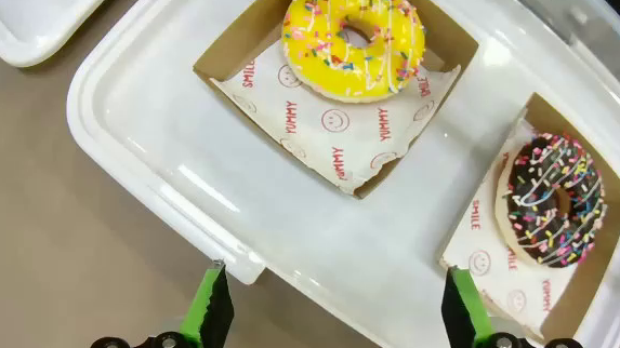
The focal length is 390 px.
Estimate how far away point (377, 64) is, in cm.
23.2
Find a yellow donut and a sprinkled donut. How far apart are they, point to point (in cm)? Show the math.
Yellow donut: at (347, 74), depth ≈ 23.0 cm
Sprinkled donut: at (550, 193), depth ≈ 22.6 cm
Offset in the image plane ≈ 15.2 cm
Depth offset = 23.0 - 22.6 = 0.4 cm
Distance = sqrt(offset in the image plane^2 + depth offset^2) = sqrt(15.2^2 + 0.4^2) = 15.2 cm
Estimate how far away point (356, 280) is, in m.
0.242
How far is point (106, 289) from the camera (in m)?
0.229
